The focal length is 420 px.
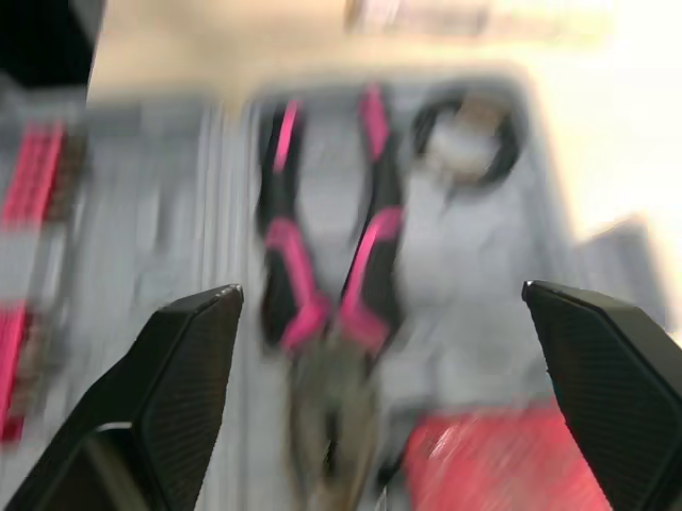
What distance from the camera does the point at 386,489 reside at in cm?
13.0

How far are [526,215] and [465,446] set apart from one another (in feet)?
0.28

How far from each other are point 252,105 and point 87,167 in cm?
7.5

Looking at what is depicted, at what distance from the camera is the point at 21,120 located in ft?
0.59

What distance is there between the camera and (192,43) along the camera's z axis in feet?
0.69

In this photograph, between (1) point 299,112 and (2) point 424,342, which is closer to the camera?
(2) point 424,342

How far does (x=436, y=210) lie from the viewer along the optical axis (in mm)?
162

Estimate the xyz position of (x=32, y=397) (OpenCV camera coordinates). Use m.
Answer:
(-0.106, 0.048, 0.143)

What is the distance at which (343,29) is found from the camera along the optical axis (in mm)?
210

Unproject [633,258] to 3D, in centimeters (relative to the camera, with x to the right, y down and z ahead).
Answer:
(9.6, 0.0, 13.6)

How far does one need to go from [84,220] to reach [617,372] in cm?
18.1

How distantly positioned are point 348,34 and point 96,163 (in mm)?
133

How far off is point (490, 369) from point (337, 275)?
2.47 inches

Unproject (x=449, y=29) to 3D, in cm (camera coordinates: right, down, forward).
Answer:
(5.4, -11.4, 20.6)

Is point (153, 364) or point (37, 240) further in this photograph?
point (37, 240)

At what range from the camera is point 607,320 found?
6.9 centimetres

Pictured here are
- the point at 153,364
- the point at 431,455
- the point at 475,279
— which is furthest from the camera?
the point at 475,279

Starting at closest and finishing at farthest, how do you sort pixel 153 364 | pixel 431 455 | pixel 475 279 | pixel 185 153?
pixel 153 364 → pixel 431 455 → pixel 475 279 → pixel 185 153

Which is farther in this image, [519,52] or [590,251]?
[519,52]

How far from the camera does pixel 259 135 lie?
0.18m

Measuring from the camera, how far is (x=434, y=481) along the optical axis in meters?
0.12

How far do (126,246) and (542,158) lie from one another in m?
0.17

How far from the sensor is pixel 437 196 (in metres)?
0.16
